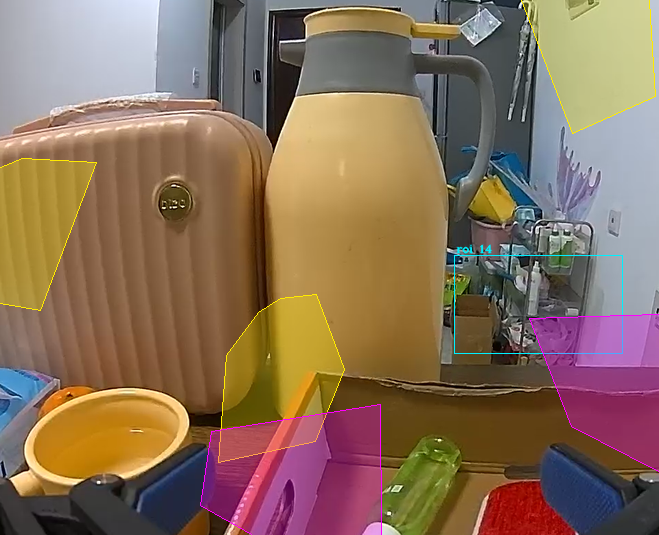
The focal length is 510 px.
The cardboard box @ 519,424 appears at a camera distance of 31 centimetres.
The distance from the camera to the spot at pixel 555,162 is 227 centimetres.
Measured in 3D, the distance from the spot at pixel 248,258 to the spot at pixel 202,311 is 5 centimetres.
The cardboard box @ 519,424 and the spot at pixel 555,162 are 227 centimetres apart.
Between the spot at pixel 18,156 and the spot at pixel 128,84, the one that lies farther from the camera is the spot at pixel 128,84.
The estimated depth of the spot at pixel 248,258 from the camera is 36 centimetres.
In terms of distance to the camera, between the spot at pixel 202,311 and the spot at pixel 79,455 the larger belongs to the spot at pixel 202,311.
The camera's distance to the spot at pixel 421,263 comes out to 36 centimetres.
